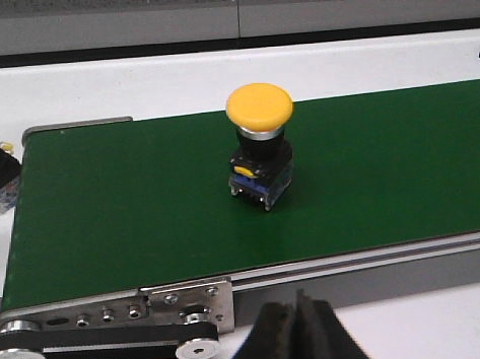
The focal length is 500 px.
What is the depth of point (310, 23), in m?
0.57
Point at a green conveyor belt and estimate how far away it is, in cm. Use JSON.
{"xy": [126, 207], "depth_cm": 33.0}
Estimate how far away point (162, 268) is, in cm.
30.1
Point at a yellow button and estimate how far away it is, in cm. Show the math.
Location: (259, 106)
Edge pixels: (226, 107), (292, 107)
Size in pixels = 292 − 226 = 66 px
True size ≈ 3.6 cm
Depth = focal length × true size ÷ size in pixels = 500 × 3.6 ÷ 66 = 27.3 cm
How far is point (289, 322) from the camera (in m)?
0.11
